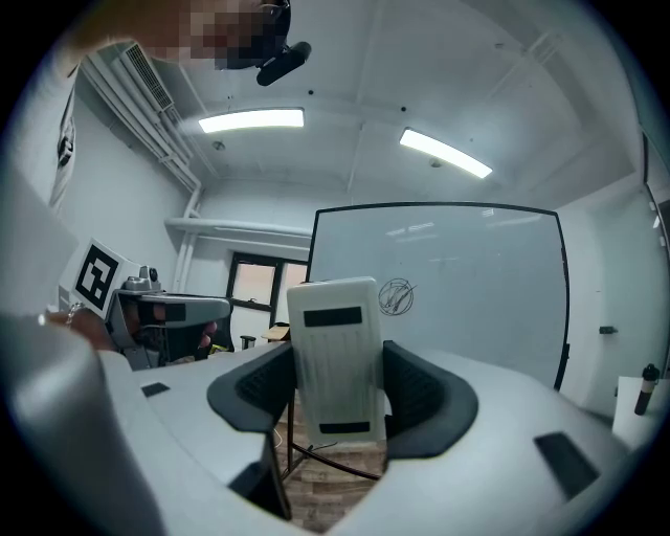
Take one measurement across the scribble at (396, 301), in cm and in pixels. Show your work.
True span ≈ 14.2 cm
Edge pixels: (396, 277), (396, 315)
Apparent span = 315 - 277 = 38 px
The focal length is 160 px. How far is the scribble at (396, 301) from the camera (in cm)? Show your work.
Distance = focal length * true span / apparent span = 160 * 14.2 / 38 = 59.8 cm
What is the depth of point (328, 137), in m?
1.760
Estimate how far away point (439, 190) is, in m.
2.375
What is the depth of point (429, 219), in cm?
57.3
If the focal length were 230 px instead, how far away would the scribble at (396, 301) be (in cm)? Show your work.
Distance = focal length * true span / apparent span = 230 * 14.2 / 38 = 85.9 cm
